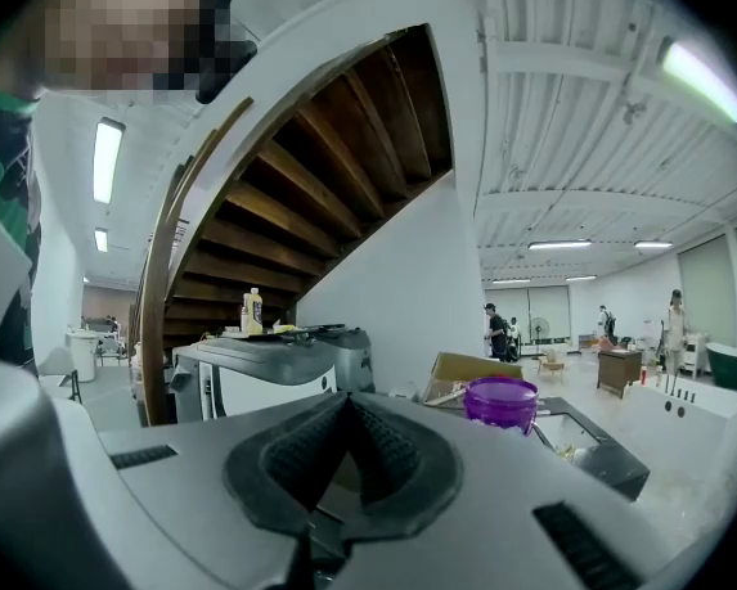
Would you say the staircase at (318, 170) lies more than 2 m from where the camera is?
no
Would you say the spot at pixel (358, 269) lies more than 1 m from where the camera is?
yes
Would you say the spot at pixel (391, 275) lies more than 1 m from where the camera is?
yes
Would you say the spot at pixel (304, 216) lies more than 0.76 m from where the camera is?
yes
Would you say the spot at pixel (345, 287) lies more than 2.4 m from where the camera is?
no
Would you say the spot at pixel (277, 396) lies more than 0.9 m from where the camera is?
no
